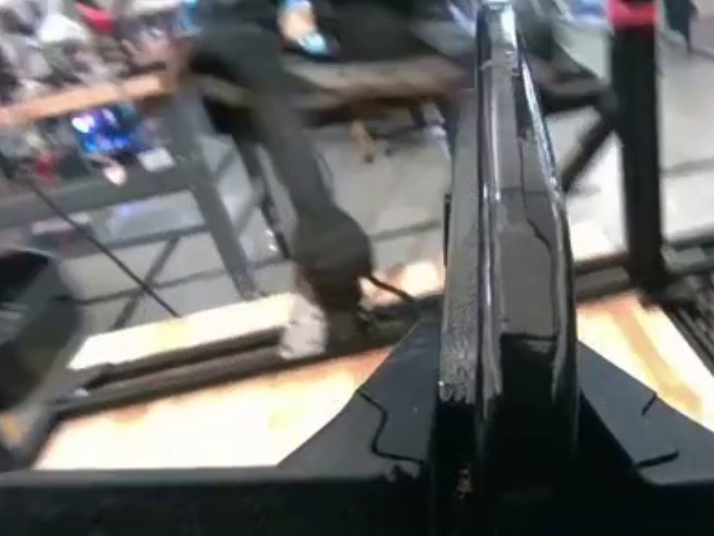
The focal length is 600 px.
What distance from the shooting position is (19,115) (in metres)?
2.053

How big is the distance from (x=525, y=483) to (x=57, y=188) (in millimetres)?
2432

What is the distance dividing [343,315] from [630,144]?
37.7 centimetres

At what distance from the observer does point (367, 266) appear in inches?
27.06

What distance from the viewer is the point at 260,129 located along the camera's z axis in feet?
0.953

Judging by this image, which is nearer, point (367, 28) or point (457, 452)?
point (457, 452)

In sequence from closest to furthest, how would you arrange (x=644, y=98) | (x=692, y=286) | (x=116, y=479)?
1. (x=116, y=479)
2. (x=644, y=98)
3. (x=692, y=286)

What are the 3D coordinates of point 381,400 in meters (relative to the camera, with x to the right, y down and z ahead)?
(0.003, 0.016, 0.075)

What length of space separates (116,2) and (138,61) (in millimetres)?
182

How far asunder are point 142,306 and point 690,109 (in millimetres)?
2859

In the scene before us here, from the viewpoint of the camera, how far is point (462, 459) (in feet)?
0.221

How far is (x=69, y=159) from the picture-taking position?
2281mm

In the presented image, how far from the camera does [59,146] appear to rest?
2241 mm

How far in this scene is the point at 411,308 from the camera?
726 mm

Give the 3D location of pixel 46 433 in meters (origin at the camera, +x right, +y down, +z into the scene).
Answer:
(-0.354, 0.191, 0.750)

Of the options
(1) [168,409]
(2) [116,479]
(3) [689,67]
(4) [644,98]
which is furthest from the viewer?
(3) [689,67]

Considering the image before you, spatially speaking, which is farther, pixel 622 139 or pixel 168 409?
pixel 168 409

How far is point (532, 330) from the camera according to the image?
0.063 meters

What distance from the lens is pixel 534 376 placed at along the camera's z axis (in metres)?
0.062

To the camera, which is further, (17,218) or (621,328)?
(17,218)

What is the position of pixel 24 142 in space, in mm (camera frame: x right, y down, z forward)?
(-1172, -450, 2293)

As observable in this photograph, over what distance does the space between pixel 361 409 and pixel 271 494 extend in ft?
0.121

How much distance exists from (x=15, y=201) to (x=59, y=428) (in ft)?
5.955
